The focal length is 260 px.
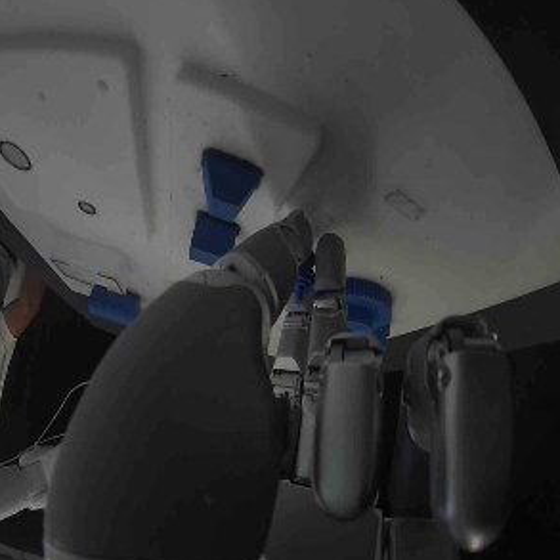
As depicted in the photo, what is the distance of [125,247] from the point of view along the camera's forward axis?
6.98 inches

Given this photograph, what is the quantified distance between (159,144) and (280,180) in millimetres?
53

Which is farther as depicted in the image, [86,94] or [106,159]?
[106,159]

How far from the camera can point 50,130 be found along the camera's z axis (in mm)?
77

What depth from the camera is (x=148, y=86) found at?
76mm

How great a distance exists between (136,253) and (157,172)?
0.311ft

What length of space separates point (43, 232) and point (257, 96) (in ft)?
0.739

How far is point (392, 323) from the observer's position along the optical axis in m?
0.200

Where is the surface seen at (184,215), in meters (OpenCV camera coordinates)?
(-0.047, -0.027, 0.122)

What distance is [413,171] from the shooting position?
90 mm

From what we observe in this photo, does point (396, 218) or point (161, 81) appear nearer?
point (161, 81)

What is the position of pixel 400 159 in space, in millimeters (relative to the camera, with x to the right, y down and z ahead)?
(45, -36, 88)

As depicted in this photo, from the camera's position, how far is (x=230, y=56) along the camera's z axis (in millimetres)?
69

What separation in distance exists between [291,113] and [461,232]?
8.8 centimetres

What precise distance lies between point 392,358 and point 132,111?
30.8cm

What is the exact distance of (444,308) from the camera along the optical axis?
0.530ft

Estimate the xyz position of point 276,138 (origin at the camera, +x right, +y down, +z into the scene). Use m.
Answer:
(-0.001, -0.037, 0.081)

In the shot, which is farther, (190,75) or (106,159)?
(106,159)

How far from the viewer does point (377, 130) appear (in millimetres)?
82

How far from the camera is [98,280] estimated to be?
0.190 meters
